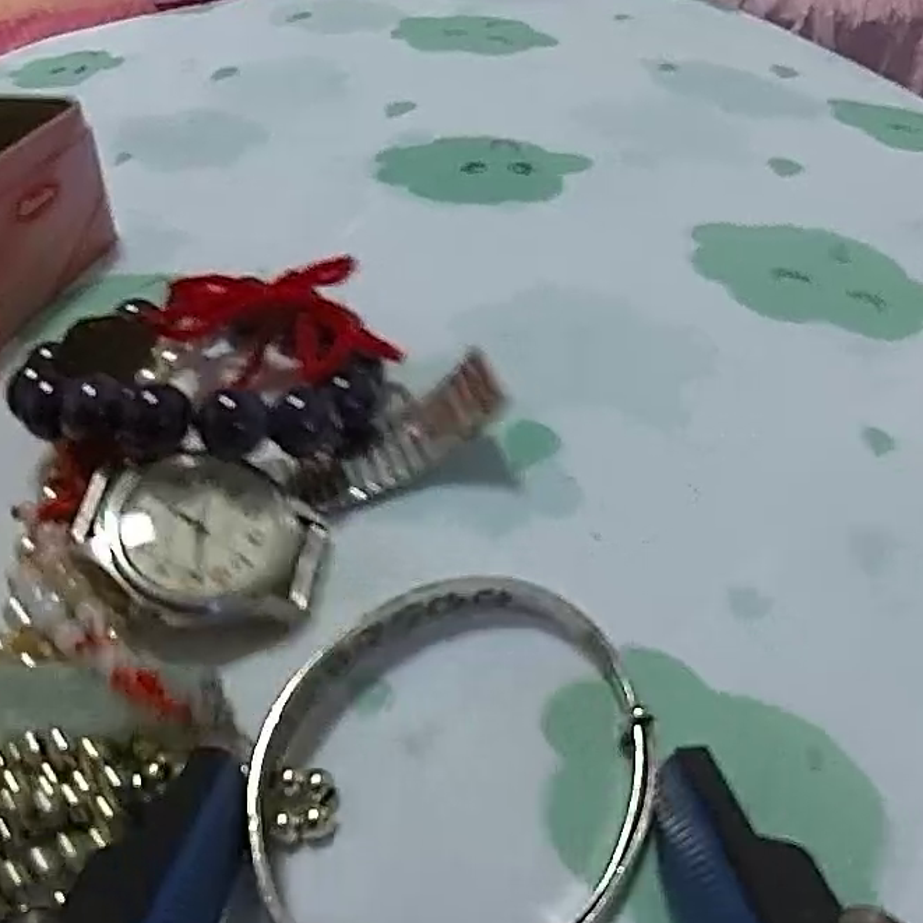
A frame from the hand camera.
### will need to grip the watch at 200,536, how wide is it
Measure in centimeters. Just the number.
4.6

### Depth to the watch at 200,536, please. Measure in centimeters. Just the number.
14.4

